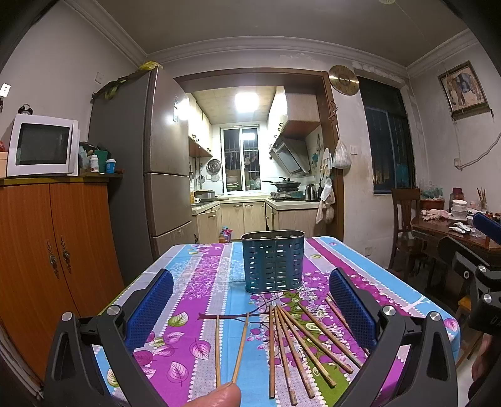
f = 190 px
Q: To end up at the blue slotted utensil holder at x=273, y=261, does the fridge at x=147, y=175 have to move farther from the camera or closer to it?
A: closer
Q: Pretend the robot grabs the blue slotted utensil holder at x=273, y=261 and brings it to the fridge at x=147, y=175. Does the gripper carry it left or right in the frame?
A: left
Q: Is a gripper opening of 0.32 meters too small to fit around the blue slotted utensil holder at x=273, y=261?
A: no
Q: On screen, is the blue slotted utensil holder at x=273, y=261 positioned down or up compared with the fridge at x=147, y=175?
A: down
